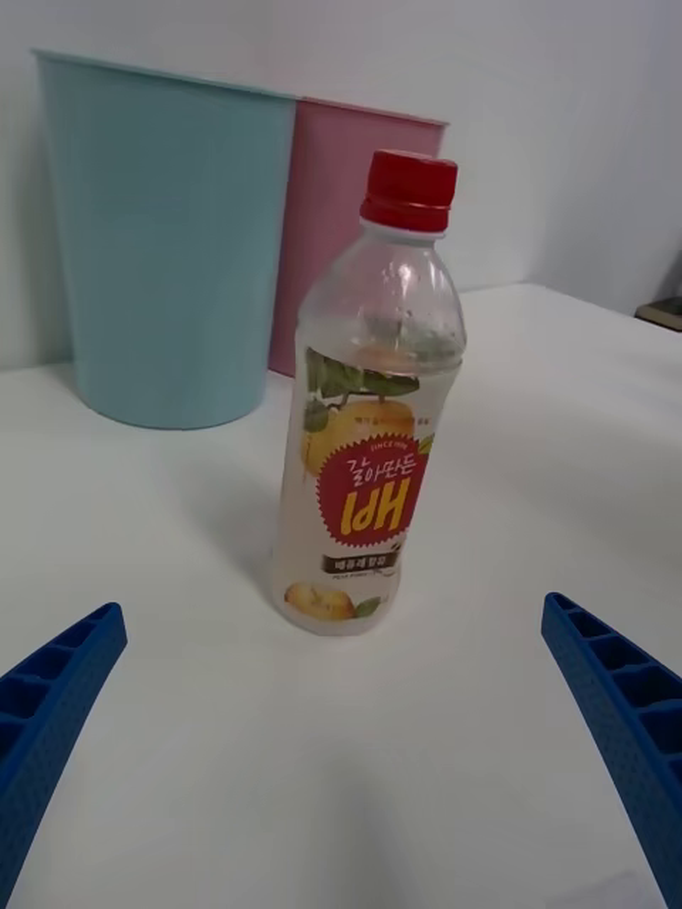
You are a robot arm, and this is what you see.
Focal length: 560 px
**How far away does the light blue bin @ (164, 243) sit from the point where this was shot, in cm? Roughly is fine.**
Looks like 34 centimetres.

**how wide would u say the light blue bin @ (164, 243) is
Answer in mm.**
Somewhere near 146 millimetres.

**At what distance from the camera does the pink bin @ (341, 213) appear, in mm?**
Approximately 438 millimetres.

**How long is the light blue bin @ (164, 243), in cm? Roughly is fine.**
It's 22 centimetres long.

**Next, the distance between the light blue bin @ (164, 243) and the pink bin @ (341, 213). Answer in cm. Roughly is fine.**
Somewhere around 16 centimetres.

